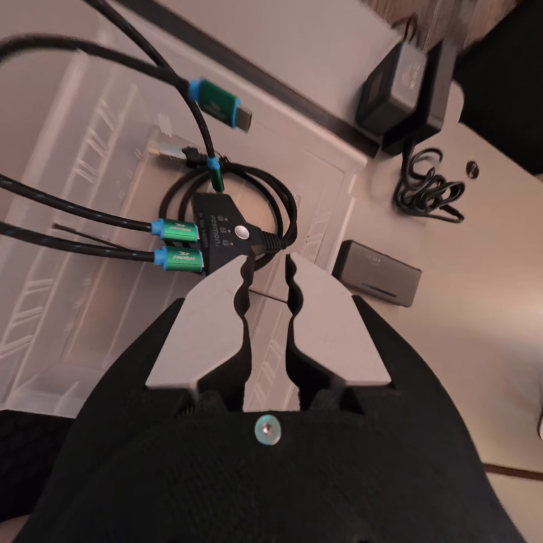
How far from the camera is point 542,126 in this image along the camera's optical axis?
0.50 m

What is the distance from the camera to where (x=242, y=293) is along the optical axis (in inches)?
3.94

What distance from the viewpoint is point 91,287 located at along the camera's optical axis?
0.760 feet

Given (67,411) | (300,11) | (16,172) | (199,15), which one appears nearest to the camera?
(67,411)

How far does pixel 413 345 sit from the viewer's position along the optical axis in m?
0.36

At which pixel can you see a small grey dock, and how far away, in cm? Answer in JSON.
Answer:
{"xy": [379, 279], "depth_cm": 30.7}

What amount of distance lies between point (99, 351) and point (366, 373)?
27.4cm

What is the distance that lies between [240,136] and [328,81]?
0.570 feet

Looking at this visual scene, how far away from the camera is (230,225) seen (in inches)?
7.94

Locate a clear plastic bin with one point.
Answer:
(73, 235)

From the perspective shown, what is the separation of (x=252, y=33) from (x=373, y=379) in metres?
0.38

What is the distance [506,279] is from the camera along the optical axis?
0.44 meters

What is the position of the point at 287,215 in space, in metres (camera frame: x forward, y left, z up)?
(0.289, -0.020, 0.071)

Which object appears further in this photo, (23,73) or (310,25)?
(310,25)

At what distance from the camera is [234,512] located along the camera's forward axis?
0.04 metres

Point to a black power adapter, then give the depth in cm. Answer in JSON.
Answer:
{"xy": [408, 91], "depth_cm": 26.1}

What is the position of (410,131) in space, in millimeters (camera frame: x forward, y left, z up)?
(278, -170, 170)

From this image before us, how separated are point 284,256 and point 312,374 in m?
0.23

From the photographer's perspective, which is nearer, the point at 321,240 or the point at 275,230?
the point at 321,240

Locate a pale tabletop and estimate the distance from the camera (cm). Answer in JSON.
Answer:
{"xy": [440, 367], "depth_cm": 39.2}

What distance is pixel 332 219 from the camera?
21.5 centimetres
